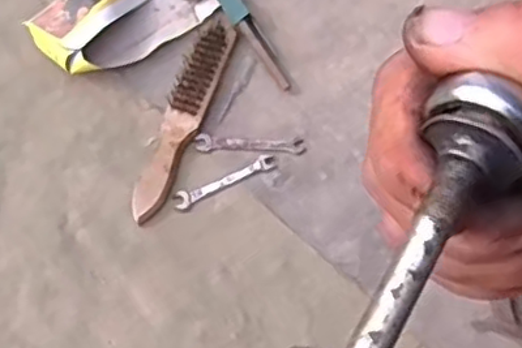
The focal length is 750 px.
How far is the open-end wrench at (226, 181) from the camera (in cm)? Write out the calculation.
Opposite edges: (174, 205), (275, 156)
Real span across the view ≈ 12.3 cm
Span in pixels = √((275 − 174)² + (205 − 156)²) = 112 px
Distance = focal length × real span / span in pixels = 750 × 12.3 / 112 = 82.4 cm
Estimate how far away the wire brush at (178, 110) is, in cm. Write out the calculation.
Opposite edges: (223, 19), (136, 223)
Real span across the view ≈ 25.2 cm
Span in pixels = √((223 − 136)² + (223 − 19)²) = 222 px
Distance = focal length × real span / span in pixels = 750 × 25.2 / 222 = 85.1 cm
